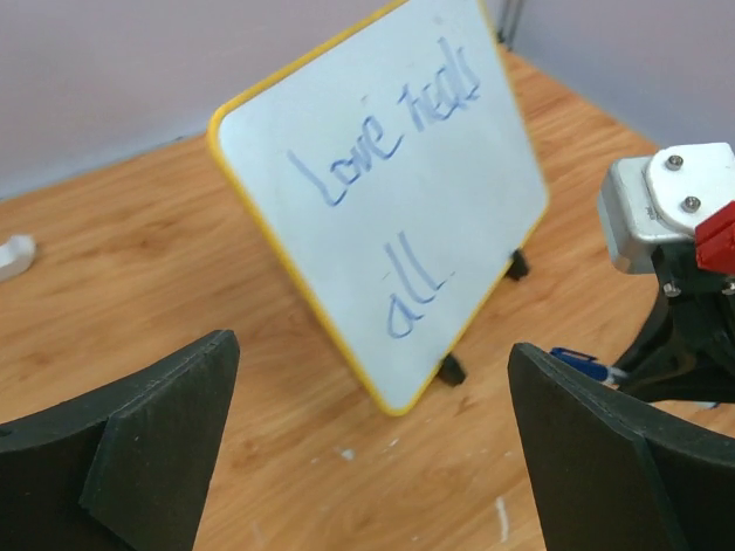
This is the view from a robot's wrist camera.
Is the whiteboard at pixel (370, 146) within a radius of 60 cm around the gripper fingertips?
Options: No | Yes
Answer:
Yes
